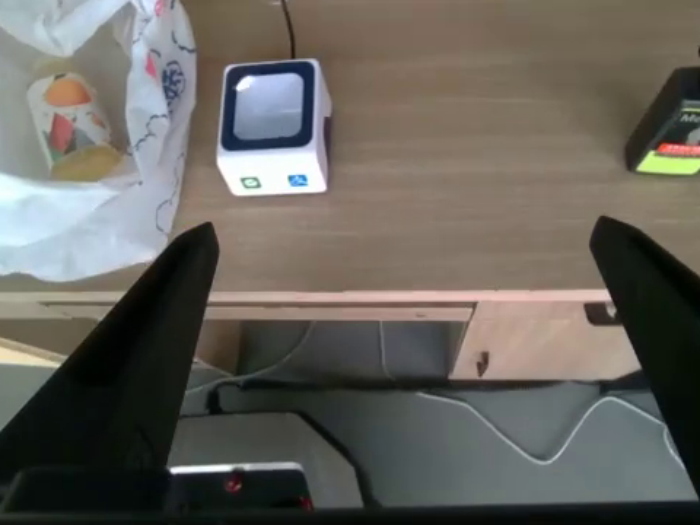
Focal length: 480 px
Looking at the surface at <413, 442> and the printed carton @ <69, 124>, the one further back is the surface at <413, 442>.
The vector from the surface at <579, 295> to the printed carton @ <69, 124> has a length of 50 cm.
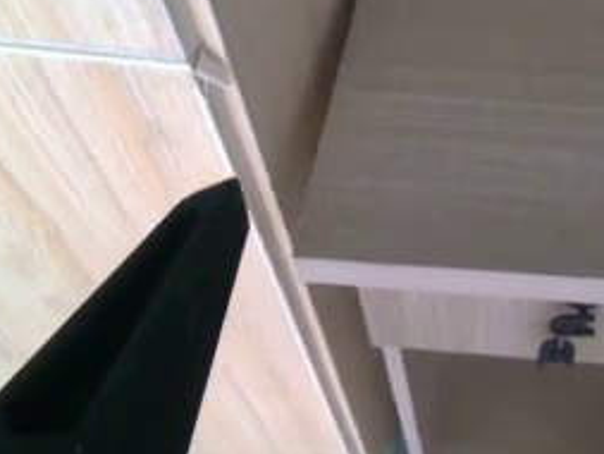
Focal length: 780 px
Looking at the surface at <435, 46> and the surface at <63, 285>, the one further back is the surface at <63, 285>.
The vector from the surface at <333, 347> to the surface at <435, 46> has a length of 28 cm.
